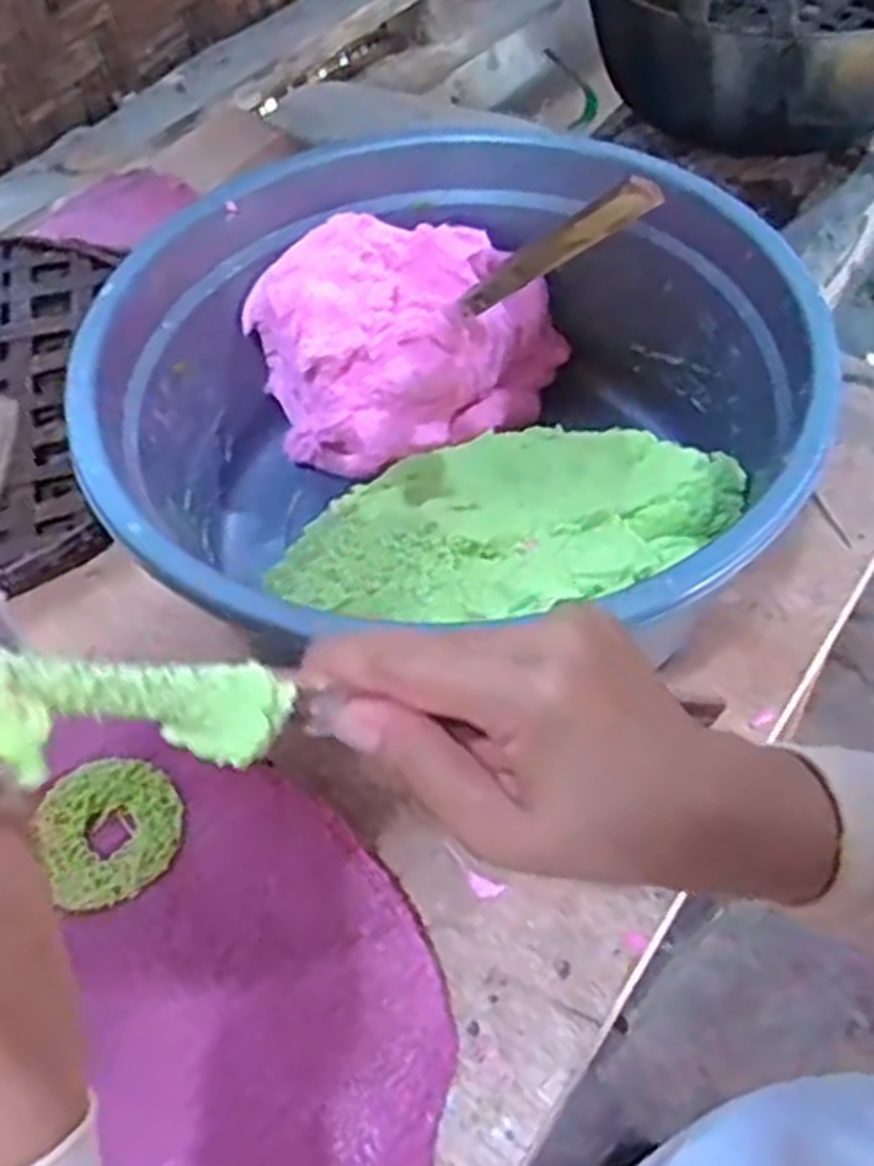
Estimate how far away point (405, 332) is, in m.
0.65
